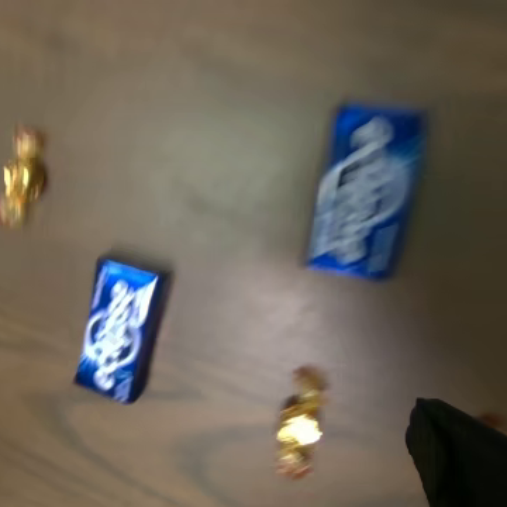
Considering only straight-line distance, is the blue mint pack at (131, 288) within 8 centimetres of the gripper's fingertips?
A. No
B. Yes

A. No

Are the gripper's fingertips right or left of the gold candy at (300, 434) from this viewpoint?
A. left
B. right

A. left

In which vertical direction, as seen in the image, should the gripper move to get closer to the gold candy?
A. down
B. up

A. down

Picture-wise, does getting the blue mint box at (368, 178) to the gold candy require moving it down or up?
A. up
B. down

B. down

